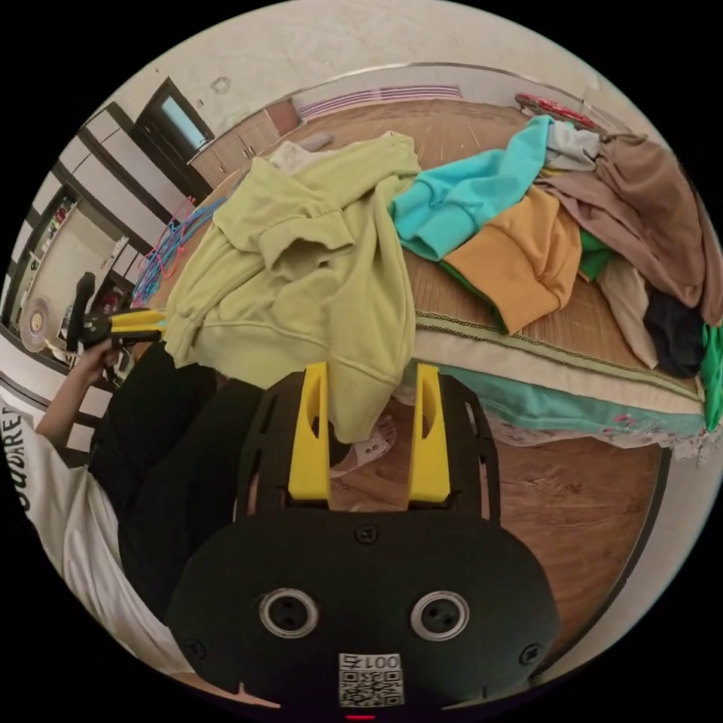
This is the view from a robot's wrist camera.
At what distance from the camera does point (279, 443) appear?
0.073m.

How far is point (511, 385) from me, looking through this camera?
0.163m.

Guess how far point (520, 331) is from the lens.
0.158m.

does point (512, 245) sit closer to the lens than point (373, 465) does
Return a boolean.
True

Compute the depth of point (524, 529) in camera coordinates.
0.508m.

